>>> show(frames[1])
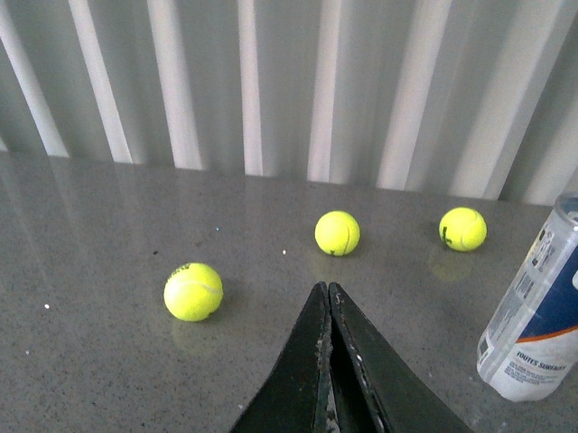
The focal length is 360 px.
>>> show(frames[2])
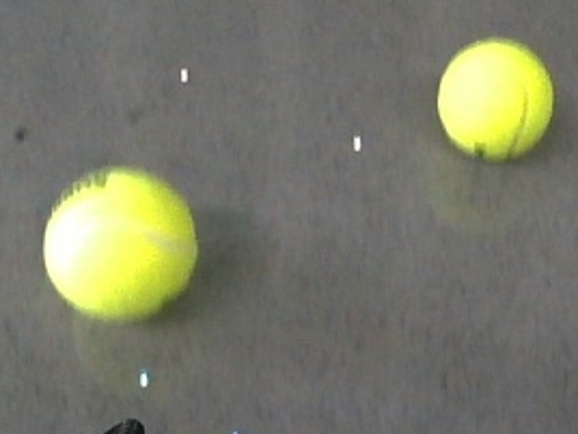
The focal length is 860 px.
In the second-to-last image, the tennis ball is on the left.
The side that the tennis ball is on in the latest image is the left.
